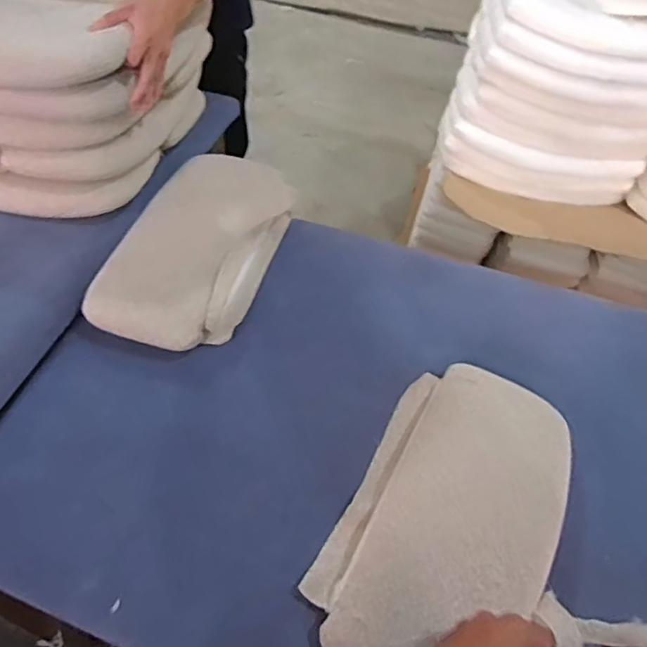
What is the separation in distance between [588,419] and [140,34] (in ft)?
2.865

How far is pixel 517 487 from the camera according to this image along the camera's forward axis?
0.722 m

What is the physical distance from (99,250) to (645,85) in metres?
1.129

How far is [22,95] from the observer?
83.3 cm

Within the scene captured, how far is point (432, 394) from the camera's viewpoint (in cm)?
83.0

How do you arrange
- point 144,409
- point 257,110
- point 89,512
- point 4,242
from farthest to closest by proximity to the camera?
1. point 257,110
2. point 4,242
3. point 144,409
4. point 89,512

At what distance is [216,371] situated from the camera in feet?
2.808

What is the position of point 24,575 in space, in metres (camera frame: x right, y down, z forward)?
(-0.351, 0.297, 0.662)

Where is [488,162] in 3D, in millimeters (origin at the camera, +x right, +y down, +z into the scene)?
(395, -385, 1347)

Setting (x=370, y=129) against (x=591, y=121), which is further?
(x=370, y=129)

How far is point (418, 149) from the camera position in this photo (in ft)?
8.168

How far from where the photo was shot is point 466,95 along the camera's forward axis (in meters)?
1.261

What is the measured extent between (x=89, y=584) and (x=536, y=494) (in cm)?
56.1

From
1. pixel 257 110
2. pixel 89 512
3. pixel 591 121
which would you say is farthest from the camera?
pixel 257 110

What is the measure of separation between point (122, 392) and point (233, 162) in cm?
51.3

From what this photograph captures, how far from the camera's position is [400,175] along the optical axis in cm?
248.7

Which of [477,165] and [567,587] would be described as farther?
[477,165]

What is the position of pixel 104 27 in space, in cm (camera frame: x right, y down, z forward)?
(-31.4, -42.4, 80.4)

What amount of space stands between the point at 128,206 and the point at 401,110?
177.2 cm

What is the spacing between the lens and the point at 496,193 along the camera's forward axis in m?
1.383

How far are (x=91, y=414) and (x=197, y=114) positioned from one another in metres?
0.666

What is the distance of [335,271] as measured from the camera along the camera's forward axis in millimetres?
967
